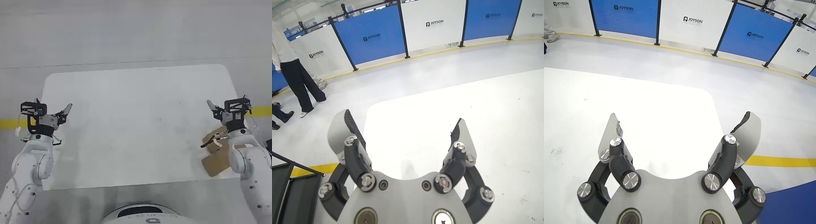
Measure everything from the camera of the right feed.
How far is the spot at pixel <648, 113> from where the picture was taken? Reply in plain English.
Its depth is about 0.33 metres.
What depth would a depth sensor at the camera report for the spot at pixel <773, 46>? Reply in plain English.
2.35 metres from the camera.
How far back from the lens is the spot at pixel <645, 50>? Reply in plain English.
2.16 metres from the camera.
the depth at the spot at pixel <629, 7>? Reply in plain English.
About 1.95 metres from the camera.
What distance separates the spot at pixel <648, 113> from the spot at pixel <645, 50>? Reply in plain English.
2.30 metres
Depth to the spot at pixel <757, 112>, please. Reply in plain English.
I'd estimate 1.53 metres.
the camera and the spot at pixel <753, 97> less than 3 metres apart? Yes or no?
yes
